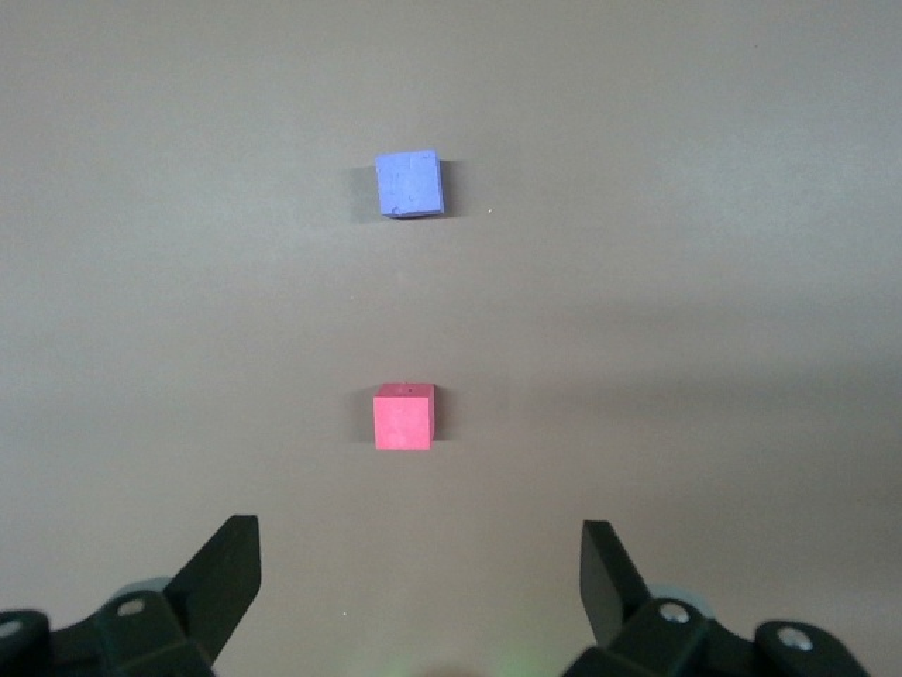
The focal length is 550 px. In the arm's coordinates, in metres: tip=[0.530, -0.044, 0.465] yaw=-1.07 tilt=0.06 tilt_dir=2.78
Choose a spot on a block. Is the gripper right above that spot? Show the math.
Block: at (409, 177)
Where the gripper would land: (465, 346)
Gap right in the image ≈ -0.050 m
Gap up in the image ≈ 0.180 m
Image right, in the arm's axes = (cos(yaw), sin(yaw)) = (cos(-1.07), sin(-1.07)) = (0.480, -0.877)
Image up, in the arm's axes = (-sin(yaw), cos(yaw)) = (0.877, 0.480)
Move = gap right * image right + gap up * image up = -0.050 * (0.480, -0.877) + 0.180 * (0.877, 0.480) = (0.134, 0.130) m
Target = tip + move = (0.530, -0.044) + (0.134, 0.130) = (0.664, 0.086) m
Distance to move = sqrt(0.134^2 + 0.130^2) = 0.187 m
Lined up (within 0.02 m)? 0.187 >= 0.02, so no
